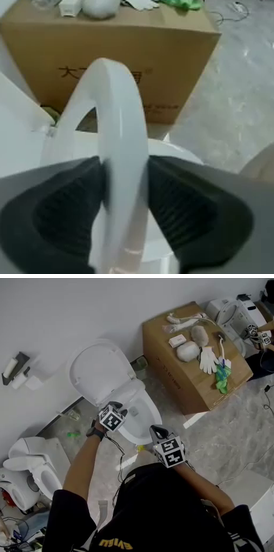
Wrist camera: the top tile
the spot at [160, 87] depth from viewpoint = 72.5 cm.
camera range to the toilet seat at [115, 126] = 11.3 cm.
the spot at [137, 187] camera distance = 11.3 cm.
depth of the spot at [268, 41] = 146.3 cm.
